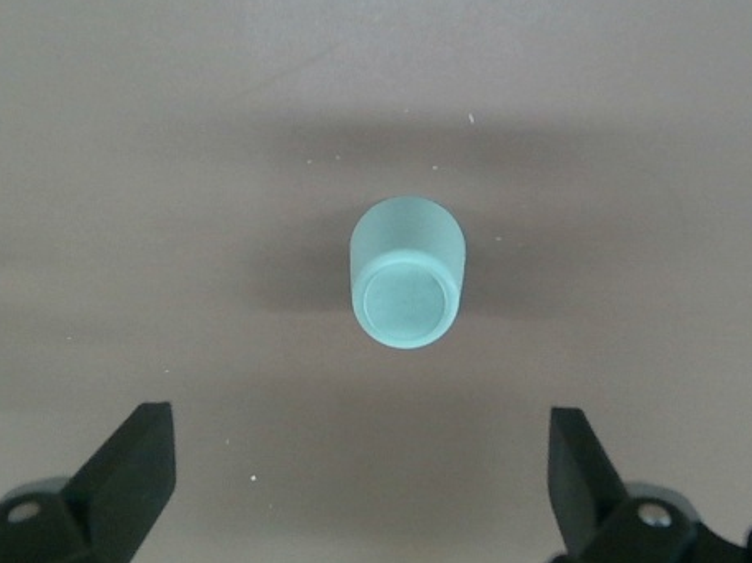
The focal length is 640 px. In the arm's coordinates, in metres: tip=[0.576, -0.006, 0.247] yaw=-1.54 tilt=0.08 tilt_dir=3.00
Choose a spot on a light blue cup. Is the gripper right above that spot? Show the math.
Light blue cup: at (408, 244)
Spot straight below the gripper: (393, 221)
Error right in the image ≈ 0.009 m
Error up in the image ≈ -0.005 m
Image right, in the arm's axes = (cos(yaw), sin(yaw)) = (cos(-1.54), sin(-1.54)) = (0.031, -1.000)
Image up, in the arm's axes = (-sin(yaw), cos(yaw)) = (1.000, 0.031)
Move = error right · image right + error up · image up = 0.009 · (0.031, -1.000) + (-0.005) · (1.000, 0.031) = (-0.005, -0.009) m
New position = tip + move = (0.576, -0.006) + (-0.005, -0.009) = (0.571, -0.015) m
Distance to move = √((-0.005)² + (-0.009)²) = 0.010 m
Lined up (within 0.02 m)? 0.010 < 0.02, so yes
